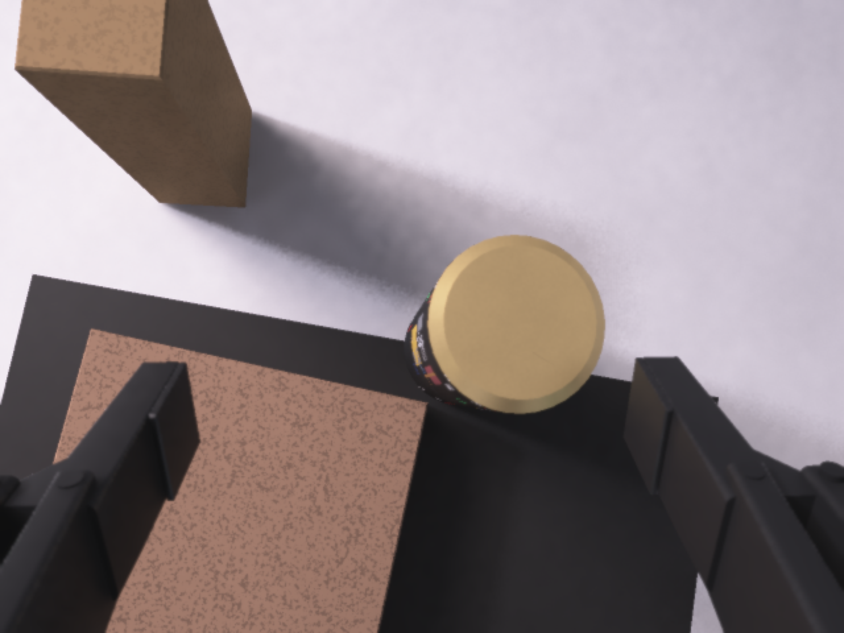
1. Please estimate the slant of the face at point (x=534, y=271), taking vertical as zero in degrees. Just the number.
90
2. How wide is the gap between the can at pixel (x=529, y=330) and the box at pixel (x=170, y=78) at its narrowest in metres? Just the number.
0.096
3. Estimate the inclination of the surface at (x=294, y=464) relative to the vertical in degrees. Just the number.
90
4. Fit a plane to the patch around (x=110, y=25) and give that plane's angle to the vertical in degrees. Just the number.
90
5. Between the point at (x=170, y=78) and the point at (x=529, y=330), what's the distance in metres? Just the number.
0.128
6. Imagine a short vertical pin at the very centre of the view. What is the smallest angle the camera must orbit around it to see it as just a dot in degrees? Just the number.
8
